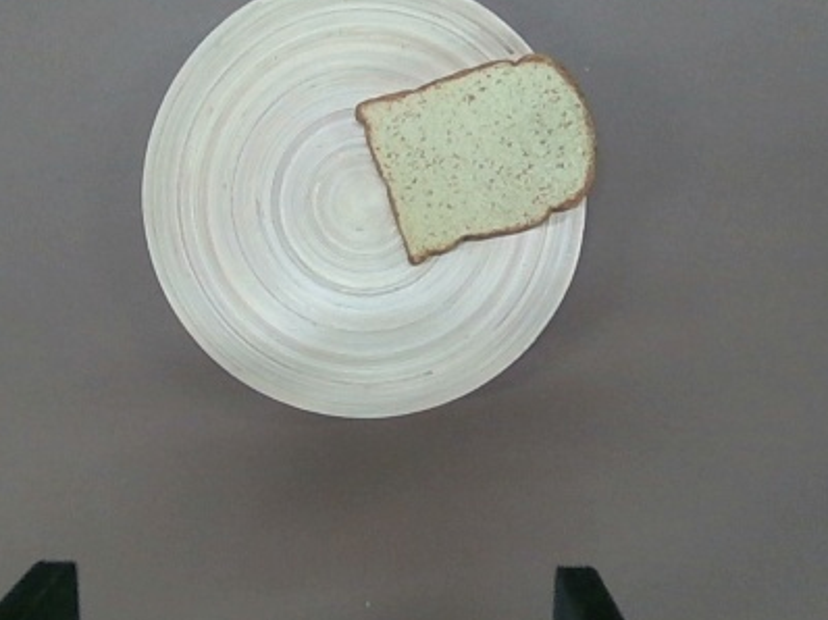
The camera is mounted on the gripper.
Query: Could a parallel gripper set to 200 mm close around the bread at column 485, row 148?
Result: Yes.
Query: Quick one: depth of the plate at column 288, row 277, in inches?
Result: Close to 22.8 in.
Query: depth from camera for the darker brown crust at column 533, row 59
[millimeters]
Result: Approximately 507 mm.
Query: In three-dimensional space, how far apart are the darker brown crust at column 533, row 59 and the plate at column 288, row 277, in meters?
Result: 0.224 m or so.
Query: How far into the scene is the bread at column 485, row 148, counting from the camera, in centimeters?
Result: 52.8 cm.
